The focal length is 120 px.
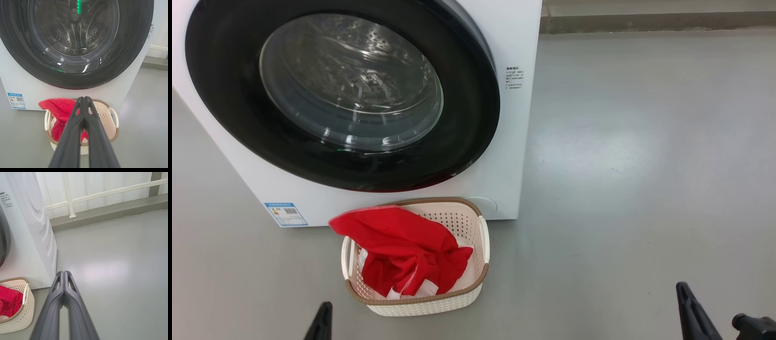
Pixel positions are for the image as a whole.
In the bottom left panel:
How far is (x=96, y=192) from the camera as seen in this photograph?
4.017 feet

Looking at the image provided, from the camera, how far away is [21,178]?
387 mm

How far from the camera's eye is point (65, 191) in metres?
1.141

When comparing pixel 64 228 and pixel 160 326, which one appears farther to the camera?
pixel 64 228

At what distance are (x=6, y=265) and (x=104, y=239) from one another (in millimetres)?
724

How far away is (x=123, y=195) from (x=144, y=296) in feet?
3.814

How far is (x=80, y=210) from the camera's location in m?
1.359

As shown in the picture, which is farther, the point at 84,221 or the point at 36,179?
the point at 84,221

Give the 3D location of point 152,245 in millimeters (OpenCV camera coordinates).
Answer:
(425, -69, 829)

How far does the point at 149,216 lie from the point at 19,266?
3.851 feet

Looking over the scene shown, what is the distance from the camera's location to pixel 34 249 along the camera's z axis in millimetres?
451

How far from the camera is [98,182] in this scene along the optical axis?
1.176 m

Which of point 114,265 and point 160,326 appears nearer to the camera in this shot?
point 160,326

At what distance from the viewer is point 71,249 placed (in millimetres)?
914

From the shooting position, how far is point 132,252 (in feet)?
2.620

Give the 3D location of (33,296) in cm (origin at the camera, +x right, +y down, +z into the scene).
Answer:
(-27.0, 22.4, 58.4)

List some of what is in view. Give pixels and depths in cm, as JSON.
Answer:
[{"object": "white railing", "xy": [109, 191], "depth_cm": 118.2}]

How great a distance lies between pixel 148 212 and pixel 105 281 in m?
0.927
